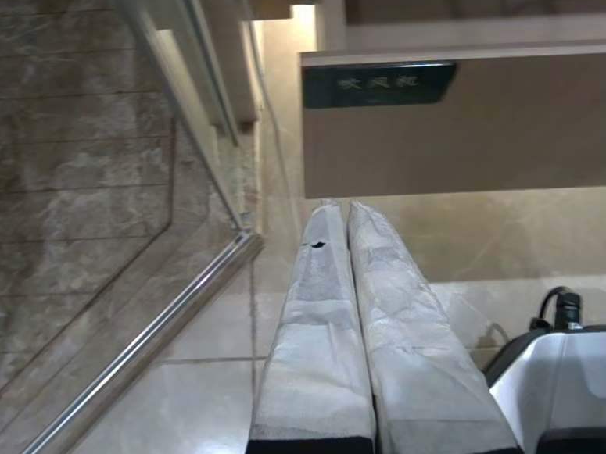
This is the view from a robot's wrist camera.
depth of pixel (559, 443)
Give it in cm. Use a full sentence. Measured from the camera, pixel (559, 443) is 42.4 centimeters away.
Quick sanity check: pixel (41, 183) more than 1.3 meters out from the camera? Nope.
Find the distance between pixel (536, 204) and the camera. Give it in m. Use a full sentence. Seen from the camera, pixel (536, 204) lies at a depth of 0.732 meters.
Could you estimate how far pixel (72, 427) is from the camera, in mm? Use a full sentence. The estimated depth of pixel (72, 427) from the camera is 607 millimeters.
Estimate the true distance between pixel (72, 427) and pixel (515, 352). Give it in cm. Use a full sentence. The Euclidean distance from pixel (72, 427) to pixel (515, 352) measures 51.4 centimeters.
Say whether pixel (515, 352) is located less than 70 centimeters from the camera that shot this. Yep.
